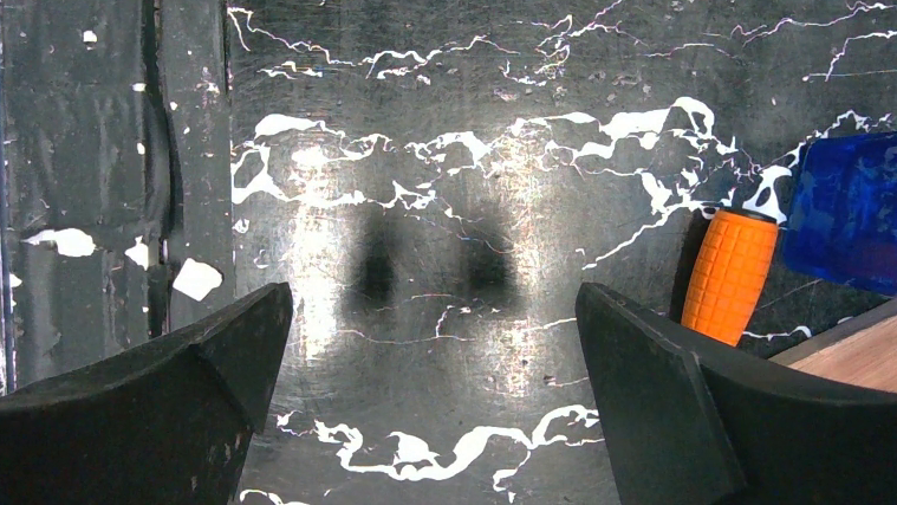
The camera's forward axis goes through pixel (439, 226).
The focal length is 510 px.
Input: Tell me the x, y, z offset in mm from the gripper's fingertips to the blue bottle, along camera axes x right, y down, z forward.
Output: 162, -13, 43
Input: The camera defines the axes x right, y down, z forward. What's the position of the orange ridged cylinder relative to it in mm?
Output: 122, 6, 207
